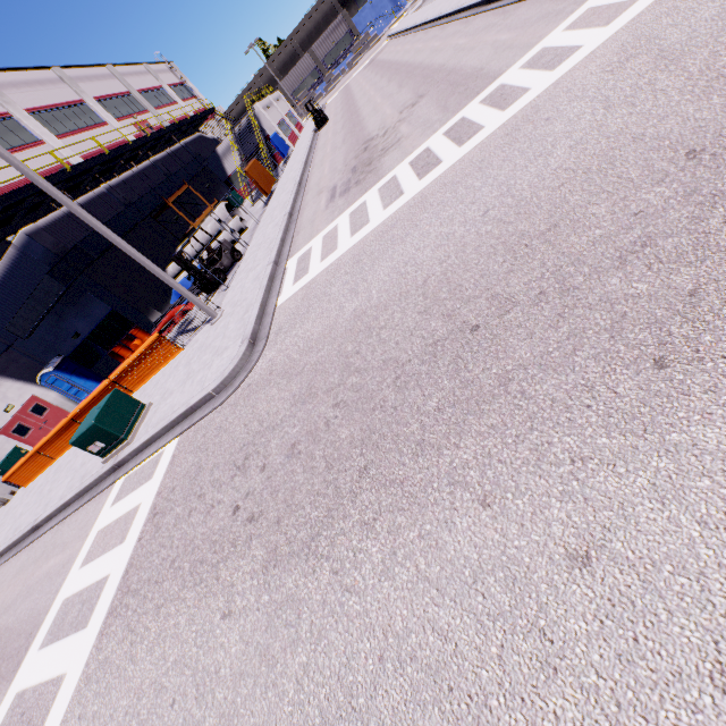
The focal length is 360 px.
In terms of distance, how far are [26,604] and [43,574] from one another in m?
0.64

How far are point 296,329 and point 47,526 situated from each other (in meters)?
10.9

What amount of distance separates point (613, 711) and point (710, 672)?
0.52 metres

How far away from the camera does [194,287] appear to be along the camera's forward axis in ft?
64.4

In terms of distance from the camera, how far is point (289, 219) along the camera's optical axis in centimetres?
1551

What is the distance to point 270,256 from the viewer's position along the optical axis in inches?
500

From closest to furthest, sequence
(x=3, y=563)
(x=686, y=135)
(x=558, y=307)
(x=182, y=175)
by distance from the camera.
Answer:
1. (x=558, y=307)
2. (x=686, y=135)
3. (x=3, y=563)
4. (x=182, y=175)

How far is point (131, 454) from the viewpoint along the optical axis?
9703mm

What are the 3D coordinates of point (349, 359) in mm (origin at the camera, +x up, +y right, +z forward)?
(63, -206, 5727)

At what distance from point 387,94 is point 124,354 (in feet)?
69.0

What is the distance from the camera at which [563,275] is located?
12.8 ft

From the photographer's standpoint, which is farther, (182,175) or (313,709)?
(182,175)

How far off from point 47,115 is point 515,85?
30.2m

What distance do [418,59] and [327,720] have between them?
85.2 feet

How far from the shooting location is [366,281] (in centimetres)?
703

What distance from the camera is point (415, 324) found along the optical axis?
5121 mm

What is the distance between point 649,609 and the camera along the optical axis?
6.66ft

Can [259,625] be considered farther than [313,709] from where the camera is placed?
Yes

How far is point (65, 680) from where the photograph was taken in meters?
5.54

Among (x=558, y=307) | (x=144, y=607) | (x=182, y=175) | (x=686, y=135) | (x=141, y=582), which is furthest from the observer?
(x=182, y=175)

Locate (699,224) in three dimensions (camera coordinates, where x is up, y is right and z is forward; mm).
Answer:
(1235, 2990, 3227)

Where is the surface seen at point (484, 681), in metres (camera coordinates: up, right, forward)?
(-2.02, 0.78, 2.31)

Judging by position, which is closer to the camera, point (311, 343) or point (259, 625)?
point (259, 625)
